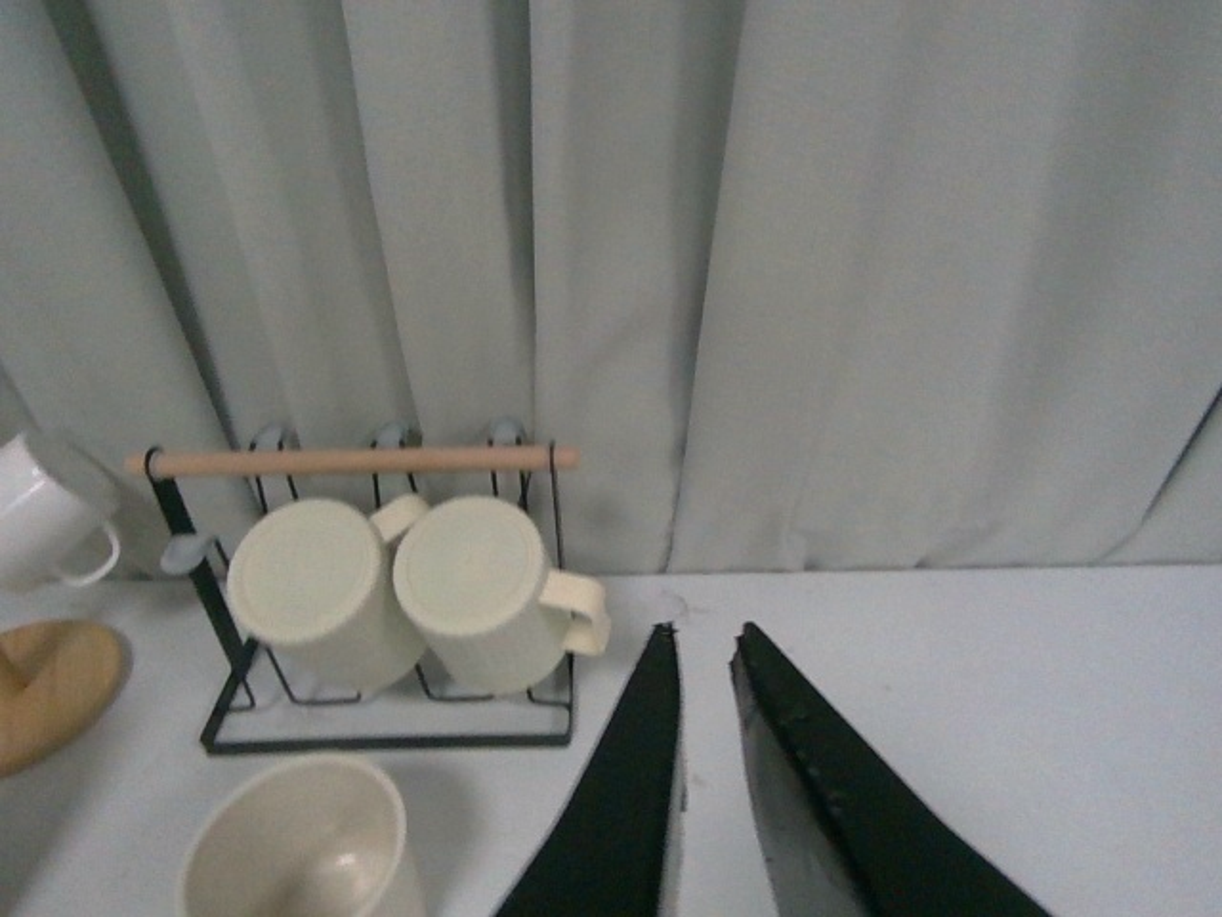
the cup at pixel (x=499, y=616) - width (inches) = 3
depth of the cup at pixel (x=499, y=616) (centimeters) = 36
